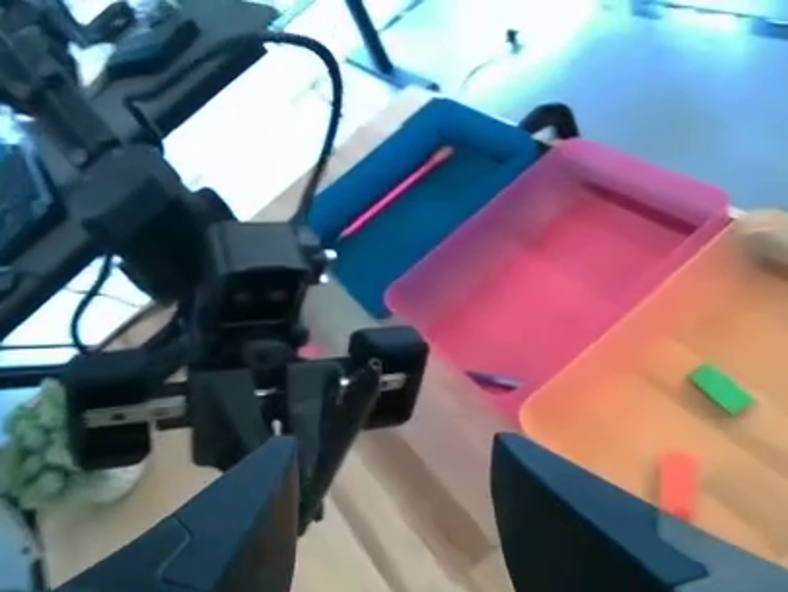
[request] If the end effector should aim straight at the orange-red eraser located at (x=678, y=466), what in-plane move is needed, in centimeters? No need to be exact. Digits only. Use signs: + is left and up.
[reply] -23, -18
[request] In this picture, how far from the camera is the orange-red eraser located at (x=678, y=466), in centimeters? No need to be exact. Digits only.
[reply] 46
